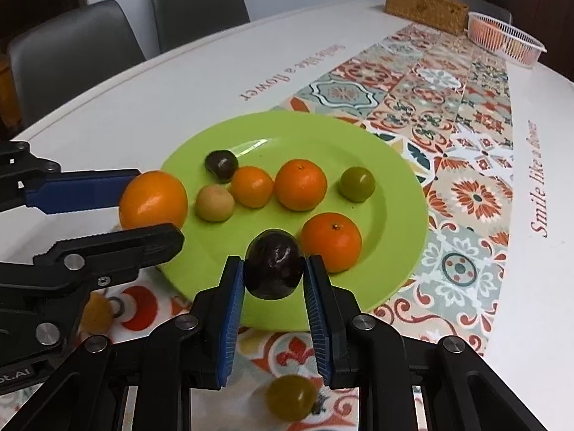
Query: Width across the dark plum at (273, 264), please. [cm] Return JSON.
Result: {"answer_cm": 2.3}
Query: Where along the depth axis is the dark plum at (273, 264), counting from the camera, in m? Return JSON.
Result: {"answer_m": 0.111}
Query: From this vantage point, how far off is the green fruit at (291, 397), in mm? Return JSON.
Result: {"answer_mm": 124}
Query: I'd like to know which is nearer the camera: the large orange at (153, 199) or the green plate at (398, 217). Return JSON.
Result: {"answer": "large orange"}
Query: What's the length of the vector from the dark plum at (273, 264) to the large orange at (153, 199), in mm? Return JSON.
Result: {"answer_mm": 56}
